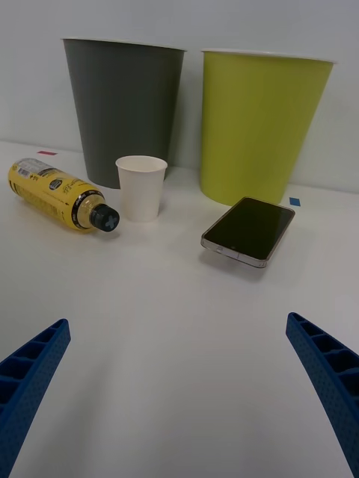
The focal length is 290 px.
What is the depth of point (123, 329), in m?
0.263
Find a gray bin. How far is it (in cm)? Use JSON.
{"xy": [123, 107], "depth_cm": 45.8}
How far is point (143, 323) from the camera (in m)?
0.270
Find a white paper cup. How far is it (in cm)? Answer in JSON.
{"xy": [142, 187], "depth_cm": 39.9}
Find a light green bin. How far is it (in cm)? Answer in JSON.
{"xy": [262, 123], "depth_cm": 42.8}
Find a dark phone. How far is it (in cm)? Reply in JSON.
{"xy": [249, 230], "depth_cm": 36.1}
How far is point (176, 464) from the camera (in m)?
0.177
